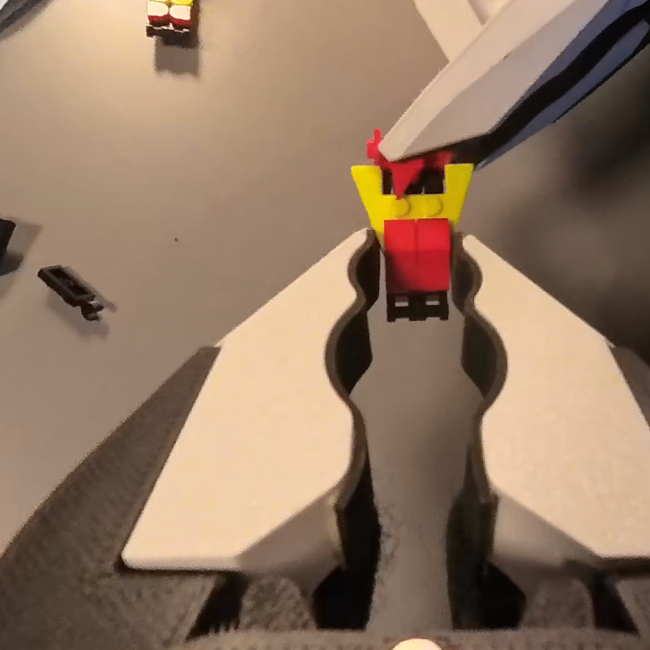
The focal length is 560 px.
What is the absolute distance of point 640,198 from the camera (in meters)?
0.246

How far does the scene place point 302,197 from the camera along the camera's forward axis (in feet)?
0.741

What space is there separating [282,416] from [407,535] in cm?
12.9

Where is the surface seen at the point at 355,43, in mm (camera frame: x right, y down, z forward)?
(15, -130, 251)

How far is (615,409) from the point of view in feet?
0.255

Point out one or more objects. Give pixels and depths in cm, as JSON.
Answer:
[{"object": "grey table", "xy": [262, 99], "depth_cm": 23.6}]

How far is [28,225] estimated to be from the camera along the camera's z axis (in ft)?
0.692

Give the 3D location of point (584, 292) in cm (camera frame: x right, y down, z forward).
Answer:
(11.4, -1.5, 22.8)

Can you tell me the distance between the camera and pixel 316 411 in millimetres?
85

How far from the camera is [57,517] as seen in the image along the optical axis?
7.6 cm

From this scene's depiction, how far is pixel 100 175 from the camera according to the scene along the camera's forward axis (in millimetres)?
219

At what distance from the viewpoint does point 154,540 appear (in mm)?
71
